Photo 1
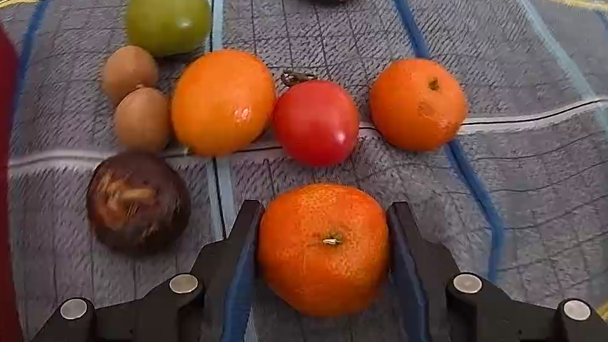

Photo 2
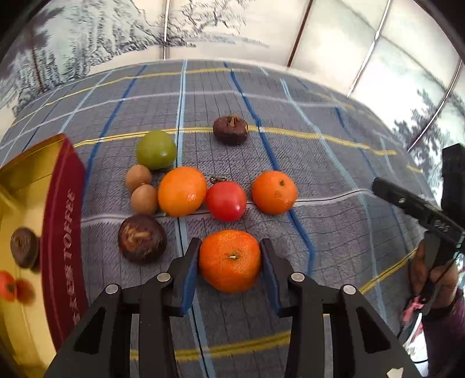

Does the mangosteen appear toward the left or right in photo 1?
left
